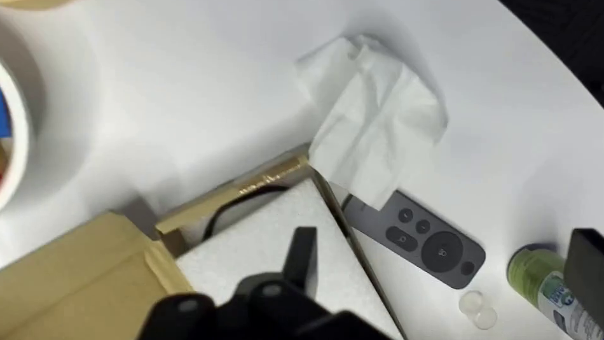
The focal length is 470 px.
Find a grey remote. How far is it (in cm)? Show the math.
Position in the image: (404, 226)
Edge pixels: (400, 255), (427, 211)
Span in pixels = √((427 − 400)² + (255 − 211)²) = 52 px
Physical span ≈ 4.6 cm
Depth = focal length × physical span / span in pixels = 470 × 4.6 / 52 = 41.6 cm
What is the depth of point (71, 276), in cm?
30.6
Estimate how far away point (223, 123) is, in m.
0.366
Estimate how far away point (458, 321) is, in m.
0.439
